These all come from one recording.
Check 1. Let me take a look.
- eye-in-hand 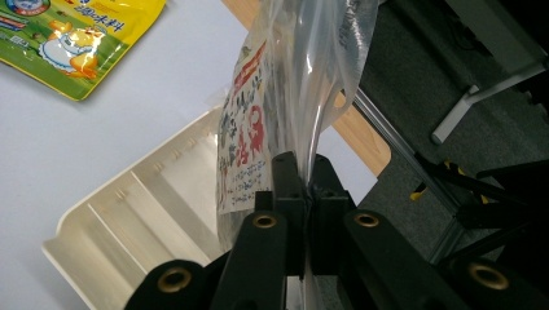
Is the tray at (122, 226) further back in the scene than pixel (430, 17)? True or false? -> false
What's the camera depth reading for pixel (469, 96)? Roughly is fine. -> 1.6 metres
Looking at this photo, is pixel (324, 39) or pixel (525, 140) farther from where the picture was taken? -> pixel (525, 140)
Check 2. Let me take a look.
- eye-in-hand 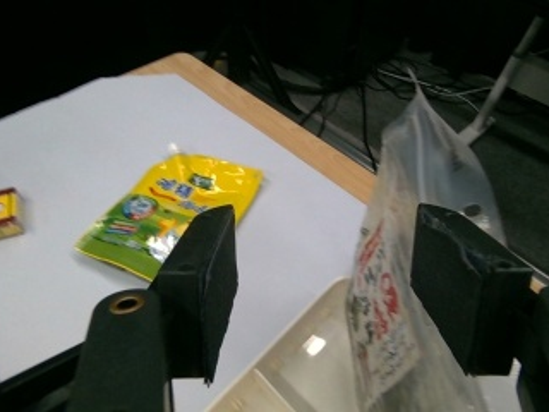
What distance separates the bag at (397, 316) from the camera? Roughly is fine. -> 0.2 metres
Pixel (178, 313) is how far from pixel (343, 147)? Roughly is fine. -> 1.6 metres
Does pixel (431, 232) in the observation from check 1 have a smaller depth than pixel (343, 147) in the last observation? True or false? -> true
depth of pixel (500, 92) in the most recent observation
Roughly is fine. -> 1.5 metres
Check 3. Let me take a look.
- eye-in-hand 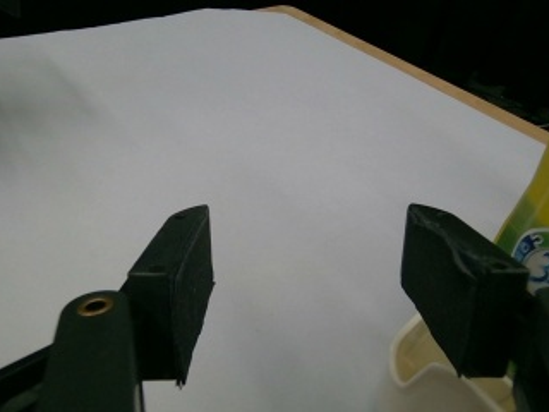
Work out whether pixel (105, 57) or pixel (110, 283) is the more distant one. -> pixel (105, 57)
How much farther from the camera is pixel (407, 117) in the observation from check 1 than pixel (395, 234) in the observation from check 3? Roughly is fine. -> 1.2 metres
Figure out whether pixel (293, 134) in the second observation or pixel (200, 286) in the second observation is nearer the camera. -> pixel (200, 286) in the second observation
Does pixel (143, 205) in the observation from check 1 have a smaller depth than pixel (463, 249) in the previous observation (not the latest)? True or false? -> false
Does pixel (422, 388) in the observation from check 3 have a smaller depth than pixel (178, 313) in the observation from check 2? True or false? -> false
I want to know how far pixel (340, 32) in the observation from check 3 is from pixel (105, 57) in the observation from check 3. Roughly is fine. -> 0.3 metres
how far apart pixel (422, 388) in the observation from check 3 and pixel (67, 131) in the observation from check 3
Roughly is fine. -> 0.3 metres
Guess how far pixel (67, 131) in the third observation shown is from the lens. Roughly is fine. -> 0.3 metres
